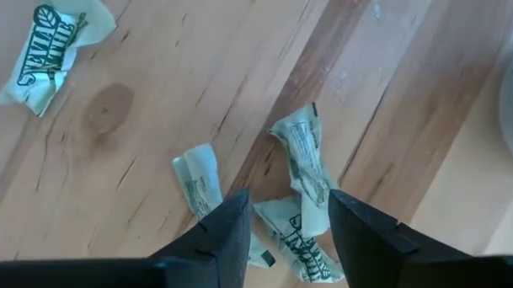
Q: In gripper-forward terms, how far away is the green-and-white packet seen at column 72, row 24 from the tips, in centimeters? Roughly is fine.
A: Still 2 centimeters.
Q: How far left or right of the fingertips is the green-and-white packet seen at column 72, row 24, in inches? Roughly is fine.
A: About 3 inches left, I think.
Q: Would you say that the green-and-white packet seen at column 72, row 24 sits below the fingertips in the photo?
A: No.
